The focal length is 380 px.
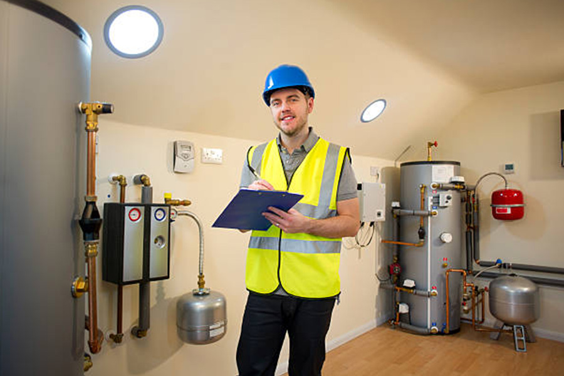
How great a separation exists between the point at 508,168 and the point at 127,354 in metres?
4.17

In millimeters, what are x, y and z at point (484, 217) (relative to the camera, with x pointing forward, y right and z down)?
(4363, 2343, 344)

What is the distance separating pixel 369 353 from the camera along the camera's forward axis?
3.46 m

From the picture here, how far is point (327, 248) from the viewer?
153cm

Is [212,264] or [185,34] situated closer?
[185,34]

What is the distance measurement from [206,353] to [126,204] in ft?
3.91

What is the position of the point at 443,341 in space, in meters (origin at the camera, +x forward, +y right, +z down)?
(3.78, 1.62, 1.54)

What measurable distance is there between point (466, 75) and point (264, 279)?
3265 millimetres

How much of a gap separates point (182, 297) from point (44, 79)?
4.91ft

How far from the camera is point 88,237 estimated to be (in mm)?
1214

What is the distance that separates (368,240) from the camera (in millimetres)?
4082

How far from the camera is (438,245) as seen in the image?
13.2 ft

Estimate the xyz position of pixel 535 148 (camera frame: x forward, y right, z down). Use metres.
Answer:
(4.09, 2.75, -0.42)

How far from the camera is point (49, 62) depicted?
1.05m

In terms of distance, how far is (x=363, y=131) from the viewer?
3.66m

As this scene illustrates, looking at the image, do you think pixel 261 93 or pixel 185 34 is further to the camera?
pixel 261 93

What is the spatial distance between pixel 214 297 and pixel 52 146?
137 centimetres

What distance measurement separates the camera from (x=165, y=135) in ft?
7.41

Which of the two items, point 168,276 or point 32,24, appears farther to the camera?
point 168,276

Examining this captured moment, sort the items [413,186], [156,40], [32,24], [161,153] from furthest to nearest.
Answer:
[413,186], [161,153], [156,40], [32,24]

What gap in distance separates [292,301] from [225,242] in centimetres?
121

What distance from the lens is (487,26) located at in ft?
8.77

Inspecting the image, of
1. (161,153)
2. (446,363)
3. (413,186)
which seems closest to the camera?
(161,153)
